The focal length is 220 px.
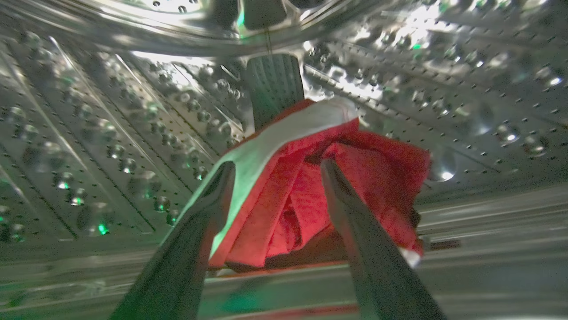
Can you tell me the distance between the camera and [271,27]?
0.970ft

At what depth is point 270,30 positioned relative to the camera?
0.30m

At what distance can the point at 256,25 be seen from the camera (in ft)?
0.95

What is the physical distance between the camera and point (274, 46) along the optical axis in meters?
0.31

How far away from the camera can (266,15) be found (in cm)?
27.8

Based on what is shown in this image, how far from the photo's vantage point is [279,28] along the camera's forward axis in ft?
0.98

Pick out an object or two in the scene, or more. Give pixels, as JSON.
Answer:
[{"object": "crumpled red garment", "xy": [302, 195]}]

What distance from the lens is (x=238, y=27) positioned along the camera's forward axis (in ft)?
0.94
